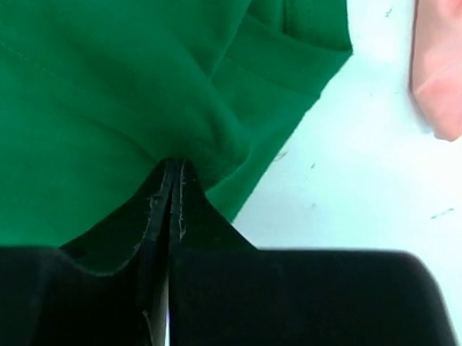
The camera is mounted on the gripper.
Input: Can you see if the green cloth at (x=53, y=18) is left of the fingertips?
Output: yes
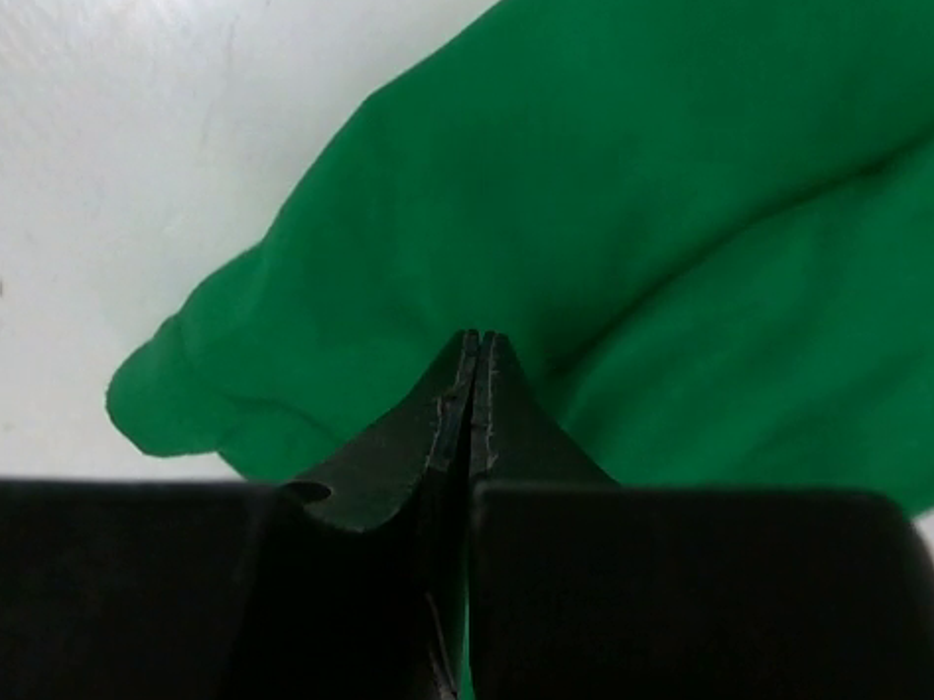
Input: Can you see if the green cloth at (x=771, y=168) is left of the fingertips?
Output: no
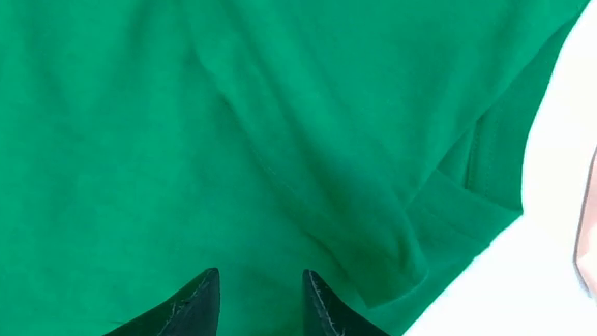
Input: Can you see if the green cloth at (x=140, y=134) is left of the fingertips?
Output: yes
